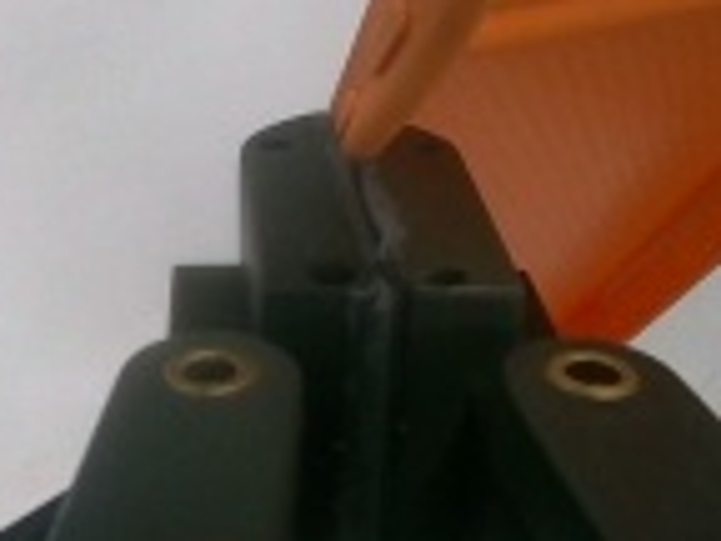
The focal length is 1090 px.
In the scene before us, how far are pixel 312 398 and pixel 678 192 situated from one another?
0.100 meters

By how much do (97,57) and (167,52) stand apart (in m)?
0.021

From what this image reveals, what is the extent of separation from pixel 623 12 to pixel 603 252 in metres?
0.063

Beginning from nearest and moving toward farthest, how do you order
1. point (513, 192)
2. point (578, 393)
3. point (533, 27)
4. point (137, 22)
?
point (578, 393)
point (533, 27)
point (513, 192)
point (137, 22)

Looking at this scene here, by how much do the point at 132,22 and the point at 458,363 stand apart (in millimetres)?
246

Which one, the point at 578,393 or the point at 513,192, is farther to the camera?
the point at 513,192

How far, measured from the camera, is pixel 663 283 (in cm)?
18.6

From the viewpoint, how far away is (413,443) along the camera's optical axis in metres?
0.089

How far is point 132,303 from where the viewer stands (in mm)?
272

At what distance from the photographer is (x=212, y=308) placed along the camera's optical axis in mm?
96

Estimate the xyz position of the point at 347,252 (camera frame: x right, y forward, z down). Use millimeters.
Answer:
(-1, 95, -1)

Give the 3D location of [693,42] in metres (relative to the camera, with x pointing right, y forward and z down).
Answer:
(0.040, 0.136, -0.027)

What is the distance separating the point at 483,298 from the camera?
8.7 centimetres

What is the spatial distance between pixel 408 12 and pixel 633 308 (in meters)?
0.105

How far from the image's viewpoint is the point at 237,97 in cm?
31.5

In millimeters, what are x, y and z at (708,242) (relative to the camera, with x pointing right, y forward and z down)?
(55, 178, -4)

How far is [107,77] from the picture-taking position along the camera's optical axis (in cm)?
29.8

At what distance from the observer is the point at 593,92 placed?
13.8 centimetres

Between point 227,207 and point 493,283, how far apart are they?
21.5 cm

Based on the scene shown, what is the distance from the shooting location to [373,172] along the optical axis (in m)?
0.109

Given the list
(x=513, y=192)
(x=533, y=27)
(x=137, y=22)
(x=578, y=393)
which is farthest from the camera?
(x=137, y=22)

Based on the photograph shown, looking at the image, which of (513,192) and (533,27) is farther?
(513,192)
